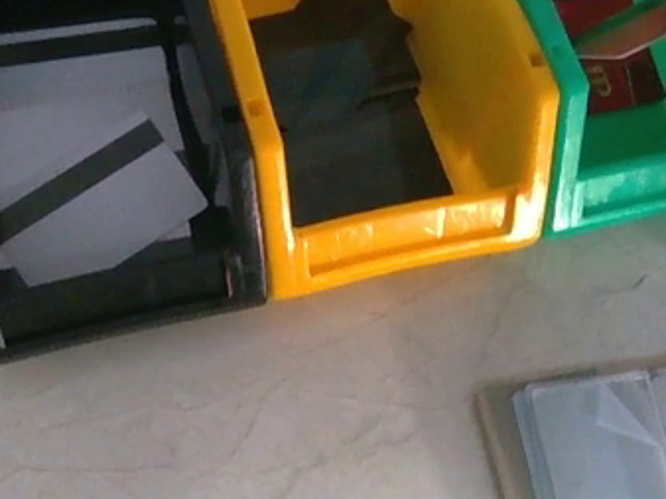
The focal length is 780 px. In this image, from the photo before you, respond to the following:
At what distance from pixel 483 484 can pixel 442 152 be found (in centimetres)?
15.4

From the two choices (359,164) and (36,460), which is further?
(359,164)

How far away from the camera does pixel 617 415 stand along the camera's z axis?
0.336 meters

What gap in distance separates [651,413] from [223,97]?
224 millimetres

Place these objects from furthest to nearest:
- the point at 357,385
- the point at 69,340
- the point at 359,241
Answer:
the point at 357,385
the point at 359,241
the point at 69,340

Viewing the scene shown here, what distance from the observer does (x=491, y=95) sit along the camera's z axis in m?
0.339

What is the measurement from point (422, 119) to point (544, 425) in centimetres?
15.2

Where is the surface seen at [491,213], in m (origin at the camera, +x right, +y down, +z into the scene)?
(0.065, -0.014, 0.328)

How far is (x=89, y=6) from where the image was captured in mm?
351

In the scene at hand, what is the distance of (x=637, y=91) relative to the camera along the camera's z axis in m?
0.411

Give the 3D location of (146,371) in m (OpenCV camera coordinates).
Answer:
(-0.079, 0.052, 0.320)

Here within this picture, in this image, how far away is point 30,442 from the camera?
30.0 centimetres

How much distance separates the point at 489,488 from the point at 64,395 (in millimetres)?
183

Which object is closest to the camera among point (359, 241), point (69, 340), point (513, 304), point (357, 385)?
point (69, 340)

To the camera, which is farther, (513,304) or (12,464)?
(513,304)

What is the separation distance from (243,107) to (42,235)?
10.9cm

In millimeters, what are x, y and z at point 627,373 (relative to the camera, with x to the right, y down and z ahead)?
(129, 55, 348)

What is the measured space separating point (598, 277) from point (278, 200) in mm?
170

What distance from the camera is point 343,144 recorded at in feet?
1.199

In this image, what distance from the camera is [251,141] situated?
0.917 ft

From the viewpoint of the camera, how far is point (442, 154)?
1.243 ft

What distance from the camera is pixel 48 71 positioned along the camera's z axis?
34.9 cm
